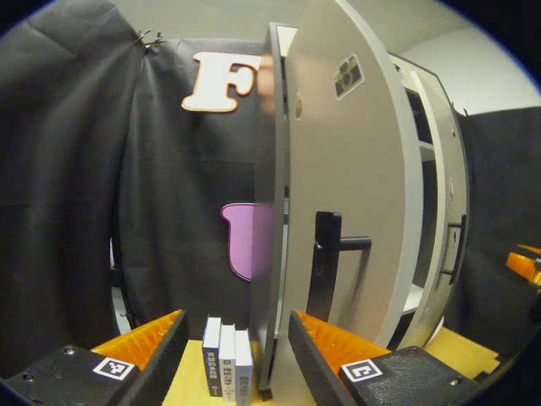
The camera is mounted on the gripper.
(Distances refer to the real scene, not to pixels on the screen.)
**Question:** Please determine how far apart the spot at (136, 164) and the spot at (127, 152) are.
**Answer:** ~0.050 m

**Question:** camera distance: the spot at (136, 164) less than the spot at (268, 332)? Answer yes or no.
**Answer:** no

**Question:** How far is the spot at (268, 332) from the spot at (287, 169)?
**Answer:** ~0.304 m

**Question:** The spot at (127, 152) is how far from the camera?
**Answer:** ~0.526 m

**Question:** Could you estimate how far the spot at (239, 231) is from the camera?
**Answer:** ~0.652 m

